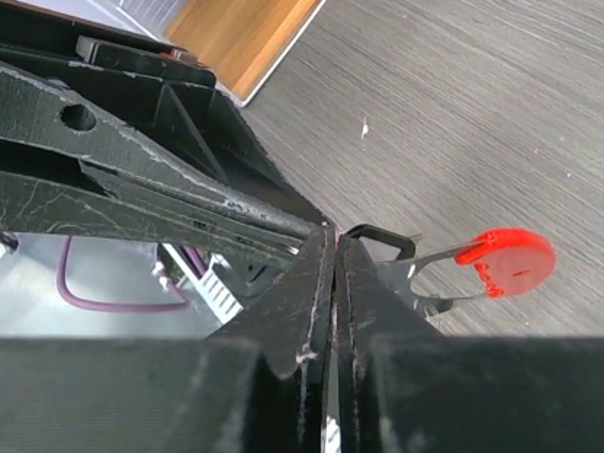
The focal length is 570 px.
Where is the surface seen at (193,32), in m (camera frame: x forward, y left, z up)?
(0.709, 0.136, 0.244)

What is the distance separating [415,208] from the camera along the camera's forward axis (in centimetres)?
50.8

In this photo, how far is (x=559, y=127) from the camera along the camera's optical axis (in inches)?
17.96

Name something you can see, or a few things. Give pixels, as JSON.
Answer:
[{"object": "keys", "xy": [370, 231]}]

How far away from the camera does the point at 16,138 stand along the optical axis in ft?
0.53

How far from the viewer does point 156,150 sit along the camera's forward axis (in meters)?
0.17

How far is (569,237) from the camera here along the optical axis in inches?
17.06

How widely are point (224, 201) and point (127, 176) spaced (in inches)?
1.17

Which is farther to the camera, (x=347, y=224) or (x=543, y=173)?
(x=347, y=224)

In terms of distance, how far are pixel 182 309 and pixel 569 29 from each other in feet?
1.54

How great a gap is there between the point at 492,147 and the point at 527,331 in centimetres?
15.8

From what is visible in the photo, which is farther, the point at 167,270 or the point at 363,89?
the point at 167,270

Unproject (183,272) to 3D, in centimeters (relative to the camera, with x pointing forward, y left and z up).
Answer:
(63.3, 12.7, -4.8)

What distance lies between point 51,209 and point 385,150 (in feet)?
1.32

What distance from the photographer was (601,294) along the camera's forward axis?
0.41 metres

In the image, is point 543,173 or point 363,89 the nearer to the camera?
point 543,173

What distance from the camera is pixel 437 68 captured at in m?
0.53

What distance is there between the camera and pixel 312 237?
0.471 feet
